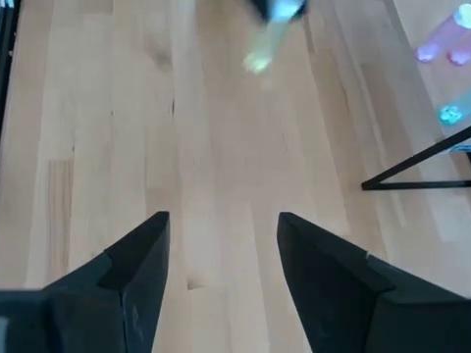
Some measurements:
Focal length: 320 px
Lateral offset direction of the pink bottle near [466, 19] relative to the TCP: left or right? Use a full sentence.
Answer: Relative to the end effector, the pink bottle near [466, 19] falls on the right.
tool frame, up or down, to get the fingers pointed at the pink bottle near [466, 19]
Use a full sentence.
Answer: To aim directly at the pink bottle near [466, 19], the end effector must shift, in its own frame, up.
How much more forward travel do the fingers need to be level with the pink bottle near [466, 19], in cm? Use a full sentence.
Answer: Projected onto the approach axis, the distance from the fingertips to the pink bottle near [466, 19] comes to 26.0 cm.
